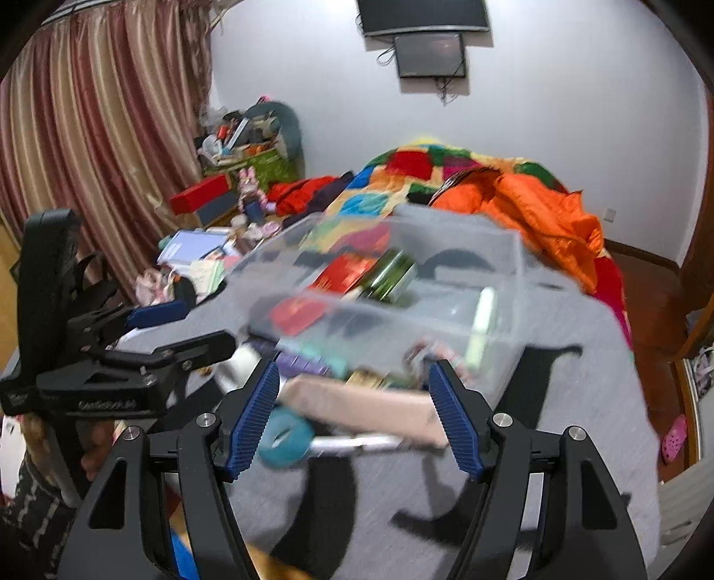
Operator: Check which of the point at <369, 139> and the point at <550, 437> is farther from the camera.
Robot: the point at <369, 139>
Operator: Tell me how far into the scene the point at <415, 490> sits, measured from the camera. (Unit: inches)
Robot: 5.3 inches
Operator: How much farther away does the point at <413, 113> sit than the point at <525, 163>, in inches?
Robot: 26.2 inches
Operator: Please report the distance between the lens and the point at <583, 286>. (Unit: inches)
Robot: 13.2 inches
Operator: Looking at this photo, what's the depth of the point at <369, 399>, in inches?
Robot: 6.7 inches
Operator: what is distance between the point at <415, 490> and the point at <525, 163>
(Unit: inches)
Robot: 39.5 inches
